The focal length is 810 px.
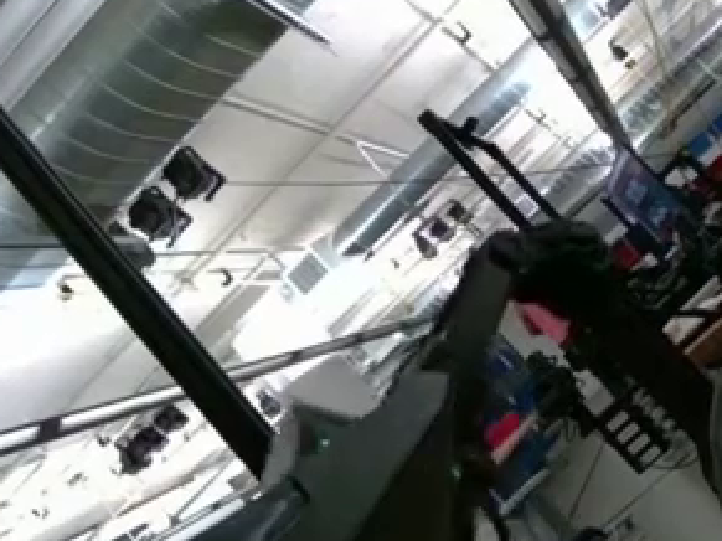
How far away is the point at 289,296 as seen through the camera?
18.456 feet

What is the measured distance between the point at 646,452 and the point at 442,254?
3358 millimetres

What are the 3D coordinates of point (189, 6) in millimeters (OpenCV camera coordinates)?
(-569, -909, 2917)

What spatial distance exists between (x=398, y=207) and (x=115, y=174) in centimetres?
251.7

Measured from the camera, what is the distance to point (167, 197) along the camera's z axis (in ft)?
13.406

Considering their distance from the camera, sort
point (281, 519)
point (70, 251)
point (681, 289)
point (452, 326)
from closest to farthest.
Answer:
point (281, 519) → point (452, 326) → point (70, 251) → point (681, 289)

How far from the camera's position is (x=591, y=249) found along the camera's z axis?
71.6 cm

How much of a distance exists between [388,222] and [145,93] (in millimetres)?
2663

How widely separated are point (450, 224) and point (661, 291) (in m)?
2.683

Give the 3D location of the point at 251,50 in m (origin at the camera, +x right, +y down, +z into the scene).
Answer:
(-0.408, -0.860, 3.281)

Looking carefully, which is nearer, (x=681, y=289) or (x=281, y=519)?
(x=281, y=519)

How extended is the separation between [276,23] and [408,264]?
2592 mm

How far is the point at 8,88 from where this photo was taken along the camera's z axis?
101.26 inches

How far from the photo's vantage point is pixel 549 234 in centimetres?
71.4

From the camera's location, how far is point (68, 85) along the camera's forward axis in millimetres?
2868

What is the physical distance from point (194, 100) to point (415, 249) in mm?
2560

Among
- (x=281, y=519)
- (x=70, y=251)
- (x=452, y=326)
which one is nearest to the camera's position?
(x=281, y=519)

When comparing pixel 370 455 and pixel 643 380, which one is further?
pixel 643 380

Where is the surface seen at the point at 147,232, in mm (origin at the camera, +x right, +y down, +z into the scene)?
(-977, -183, 4067)

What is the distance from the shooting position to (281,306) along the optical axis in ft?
18.485

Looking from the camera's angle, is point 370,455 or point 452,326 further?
point 452,326

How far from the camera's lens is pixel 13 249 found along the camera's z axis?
3.309 meters

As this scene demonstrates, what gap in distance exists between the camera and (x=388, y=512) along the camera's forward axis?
71 mm
